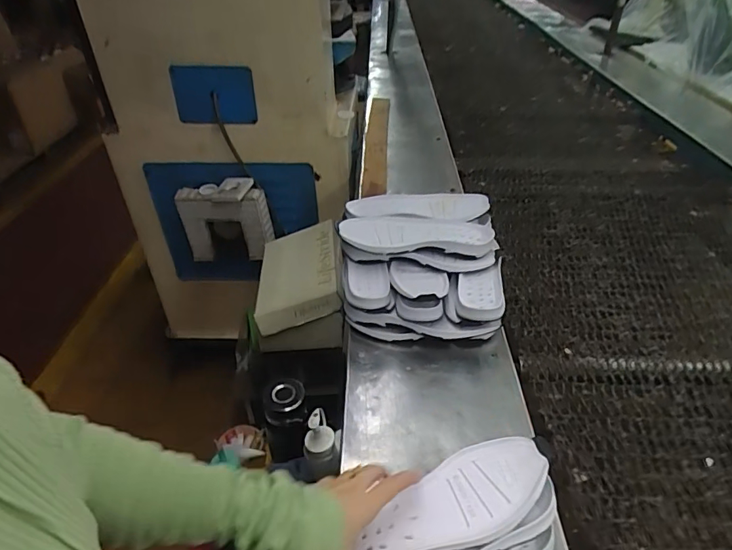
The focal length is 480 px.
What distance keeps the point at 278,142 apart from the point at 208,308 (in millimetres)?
652

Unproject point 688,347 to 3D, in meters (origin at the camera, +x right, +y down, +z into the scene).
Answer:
(0.554, 0.125, 0.820)

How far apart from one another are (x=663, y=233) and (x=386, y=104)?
1.03 meters

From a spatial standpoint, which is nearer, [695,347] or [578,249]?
[695,347]

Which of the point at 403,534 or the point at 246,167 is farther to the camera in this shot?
the point at 246,167

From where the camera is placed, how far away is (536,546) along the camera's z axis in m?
0.51

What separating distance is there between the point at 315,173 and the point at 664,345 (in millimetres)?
920

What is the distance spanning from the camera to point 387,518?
482mm

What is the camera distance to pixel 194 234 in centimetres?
140.6

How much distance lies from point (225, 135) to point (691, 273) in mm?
1135

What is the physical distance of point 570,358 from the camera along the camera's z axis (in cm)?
80.2

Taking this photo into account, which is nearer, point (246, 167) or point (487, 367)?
point (487, 367)

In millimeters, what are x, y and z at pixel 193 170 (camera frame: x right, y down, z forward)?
(-465, -280, 1315)

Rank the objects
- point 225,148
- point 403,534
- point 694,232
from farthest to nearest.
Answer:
point 225,148, point 694,232, point 403,534

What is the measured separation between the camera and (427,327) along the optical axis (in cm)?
77.5

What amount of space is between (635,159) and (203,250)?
133.7cm

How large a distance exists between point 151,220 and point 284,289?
1.890 ft

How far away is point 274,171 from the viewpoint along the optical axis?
1327 mm

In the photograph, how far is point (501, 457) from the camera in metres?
0.52

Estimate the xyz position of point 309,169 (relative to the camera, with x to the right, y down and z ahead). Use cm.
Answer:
(-15.5, -28.9, 132.8)

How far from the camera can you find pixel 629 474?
0.63 m

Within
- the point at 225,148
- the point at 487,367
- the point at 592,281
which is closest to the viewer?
the point at 487,367

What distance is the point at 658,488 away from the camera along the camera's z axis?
2.032 feet
